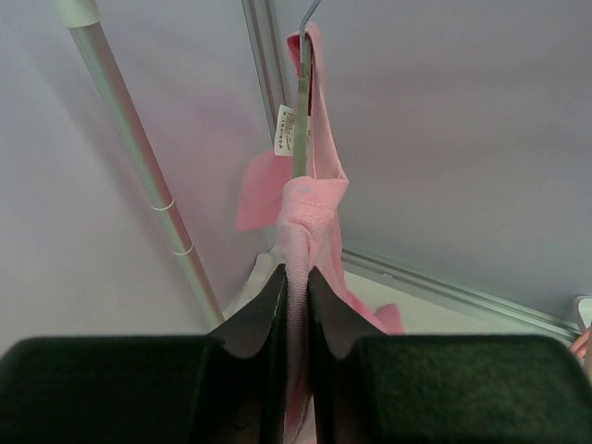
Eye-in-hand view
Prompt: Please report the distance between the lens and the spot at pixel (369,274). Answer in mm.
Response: 669 mm, roughly.

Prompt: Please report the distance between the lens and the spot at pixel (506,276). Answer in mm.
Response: 585 mm, roughly.

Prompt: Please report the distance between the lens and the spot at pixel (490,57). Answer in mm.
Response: 385 mm, roughly.

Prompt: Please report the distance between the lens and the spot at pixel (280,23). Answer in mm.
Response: 478 mm, roughly.

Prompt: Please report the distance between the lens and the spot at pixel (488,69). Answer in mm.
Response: 395 mm, roughly.

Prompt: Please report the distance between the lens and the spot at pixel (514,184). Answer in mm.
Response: 472 mm, roughly.

